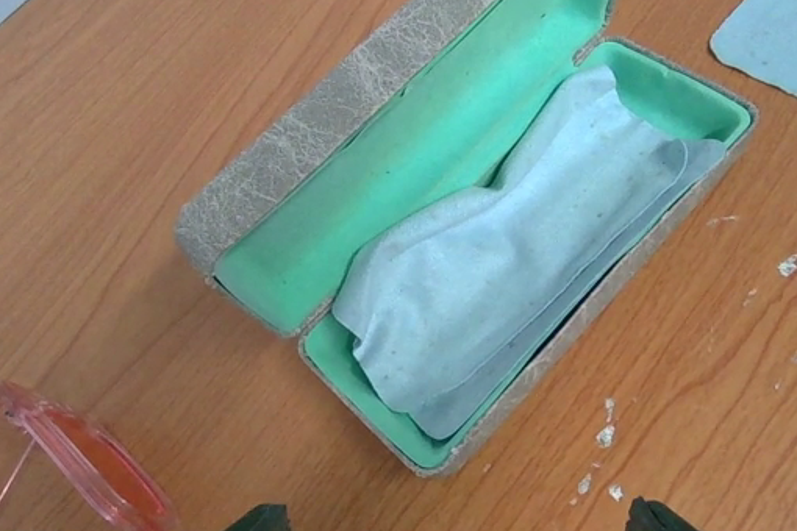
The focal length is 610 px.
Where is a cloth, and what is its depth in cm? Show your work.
Pixel: (450, 297)
Edges: (371, 379), (630, 113)
Size in the image = √((630 - 371)² + (379 - 113)²) = 371 px
True size ≈ 13.3 cm
Distance = focal length × true size / size in the image = 610 × 13.3 / 371 = 21.9 cm
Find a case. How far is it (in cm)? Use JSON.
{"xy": [419, 113], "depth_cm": 19.4}
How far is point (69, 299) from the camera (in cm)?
24.0
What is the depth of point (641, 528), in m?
0.086
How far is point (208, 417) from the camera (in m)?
0.211
